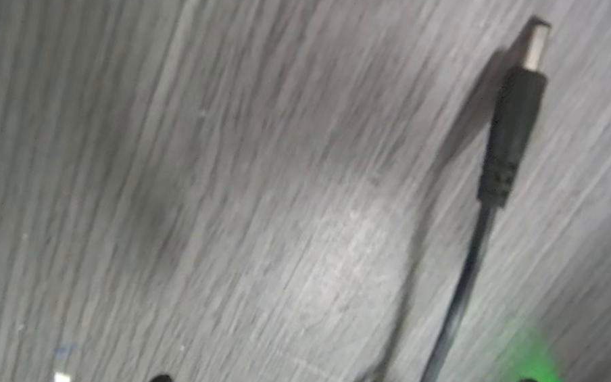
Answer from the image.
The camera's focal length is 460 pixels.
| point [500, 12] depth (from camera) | 0.084 metres |
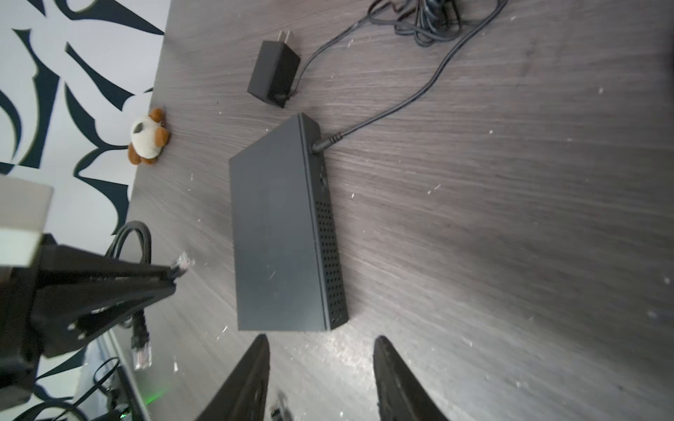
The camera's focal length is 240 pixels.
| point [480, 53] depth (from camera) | 0.145 metres |
